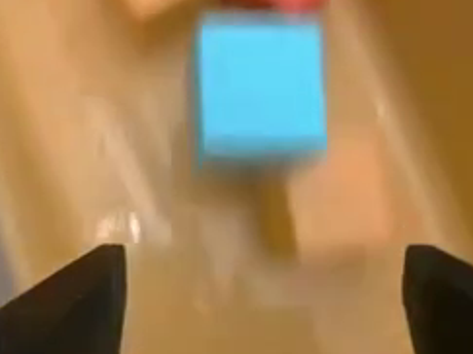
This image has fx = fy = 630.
Ignore everything else; how wide is the light-blue cube?
A) 5.2 cm
B) 2.9 cm
Answer: B
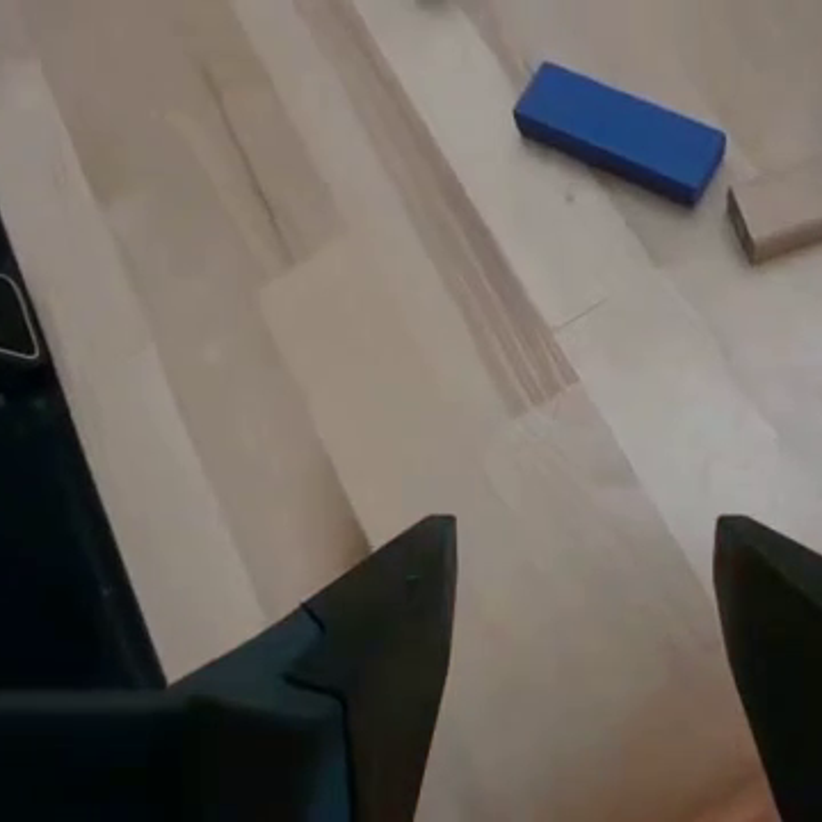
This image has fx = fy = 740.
Ignore everything else; how wide is the short blue brick at pixel column 585, row 117?
A) 0.6 cm
B) 1.6 cm
C) 2.7 cm
D) 1.0 cm
Answer: C
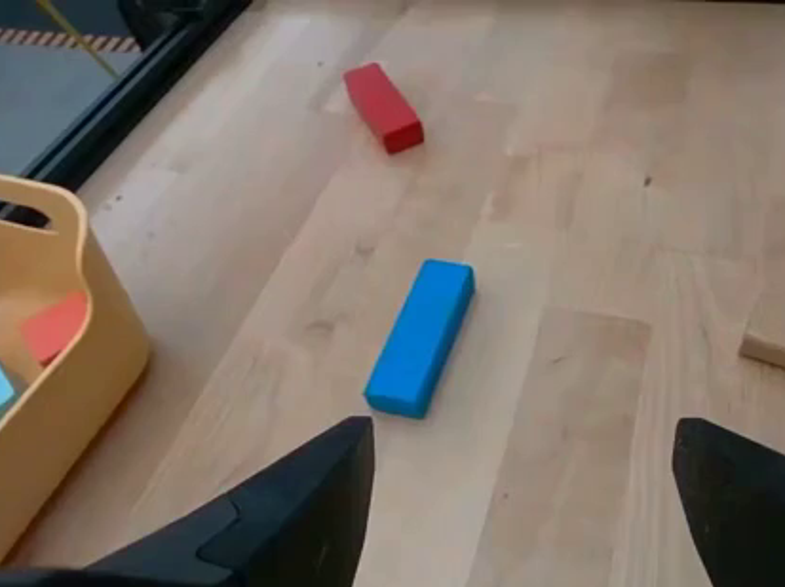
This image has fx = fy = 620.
Ignore everything else; how wide is the blue block at pixel column 413, row 358?
Answer: 2.6 cm
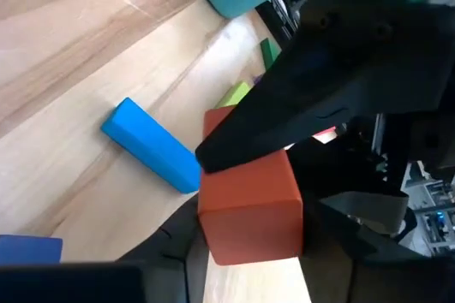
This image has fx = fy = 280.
Ignore everything else; how wide is the orange-red block at pixel column 249, row 209?
A) 14.1 cm
B) 6.4 cm
C) 1.3 cm
D) 2.9 cm
Answer: D
